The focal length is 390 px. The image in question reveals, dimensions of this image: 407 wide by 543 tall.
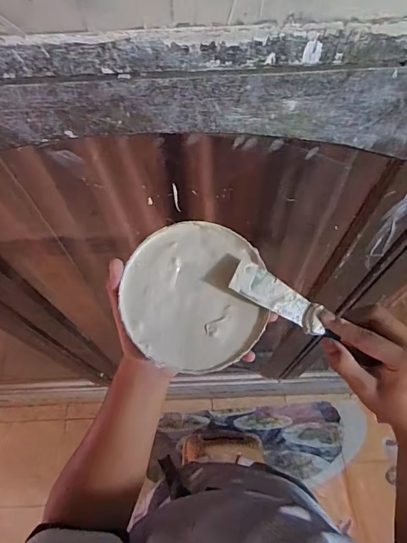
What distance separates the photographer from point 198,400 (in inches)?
78.99

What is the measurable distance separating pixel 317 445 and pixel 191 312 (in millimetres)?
1826

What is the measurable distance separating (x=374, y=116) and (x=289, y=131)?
0.275 feet

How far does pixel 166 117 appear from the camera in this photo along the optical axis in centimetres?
37.6

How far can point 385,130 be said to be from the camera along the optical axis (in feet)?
1.322

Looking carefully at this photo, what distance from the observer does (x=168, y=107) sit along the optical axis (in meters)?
0.366

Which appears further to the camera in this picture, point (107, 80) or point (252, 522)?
point (252, 522)

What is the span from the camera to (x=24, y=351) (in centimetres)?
196.0

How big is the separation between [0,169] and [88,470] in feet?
1.909

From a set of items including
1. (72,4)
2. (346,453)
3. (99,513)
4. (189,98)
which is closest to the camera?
(72,4)

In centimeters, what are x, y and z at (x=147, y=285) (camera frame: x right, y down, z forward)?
(-5.6, 1.4, 39.1)

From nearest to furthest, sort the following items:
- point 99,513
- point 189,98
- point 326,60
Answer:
point 326,60
point 189,98
point 99,513

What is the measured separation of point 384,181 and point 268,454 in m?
1.739

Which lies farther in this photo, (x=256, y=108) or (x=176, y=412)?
(x=176, y=412)

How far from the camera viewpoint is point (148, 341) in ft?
1.234

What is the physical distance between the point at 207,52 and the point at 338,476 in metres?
2.041

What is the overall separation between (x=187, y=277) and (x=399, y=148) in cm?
27.1

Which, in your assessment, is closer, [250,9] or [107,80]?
[250,9]

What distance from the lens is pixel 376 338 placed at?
380mm

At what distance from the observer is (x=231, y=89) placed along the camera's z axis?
351mm

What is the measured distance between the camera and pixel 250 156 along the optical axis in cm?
82.4

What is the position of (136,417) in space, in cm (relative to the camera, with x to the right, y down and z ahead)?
(-7.5, 16.3, 43.3)

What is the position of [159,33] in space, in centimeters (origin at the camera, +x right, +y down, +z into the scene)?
(-3.3, -18.0, 29.3)
